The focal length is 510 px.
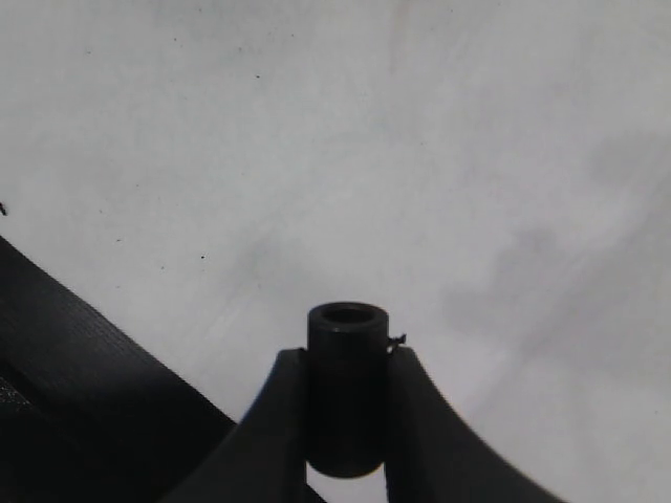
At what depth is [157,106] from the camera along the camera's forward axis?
0.301 meters

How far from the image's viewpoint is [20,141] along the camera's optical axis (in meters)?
0.307

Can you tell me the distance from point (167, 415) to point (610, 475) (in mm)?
251

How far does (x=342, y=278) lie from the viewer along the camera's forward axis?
0.295m

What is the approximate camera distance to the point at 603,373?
0.939 feet

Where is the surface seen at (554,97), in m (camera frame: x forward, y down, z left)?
(0.288, -0.073, -0.118)

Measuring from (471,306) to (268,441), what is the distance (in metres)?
0.228

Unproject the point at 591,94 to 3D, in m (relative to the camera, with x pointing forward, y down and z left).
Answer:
(0.287, -0.074, -0.139)

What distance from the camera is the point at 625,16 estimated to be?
286mm

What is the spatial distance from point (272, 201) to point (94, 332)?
12.9 centimetres

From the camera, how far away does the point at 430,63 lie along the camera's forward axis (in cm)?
29.3

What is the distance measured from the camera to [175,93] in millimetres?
301

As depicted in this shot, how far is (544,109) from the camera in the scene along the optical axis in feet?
0.947

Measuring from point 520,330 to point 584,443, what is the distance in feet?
0.232

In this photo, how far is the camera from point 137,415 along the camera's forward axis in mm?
302

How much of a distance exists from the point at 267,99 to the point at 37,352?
20.1 centimetres

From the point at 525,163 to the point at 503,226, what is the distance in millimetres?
37

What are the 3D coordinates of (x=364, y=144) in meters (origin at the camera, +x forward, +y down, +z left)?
(0.294, -0.049, -0.014)
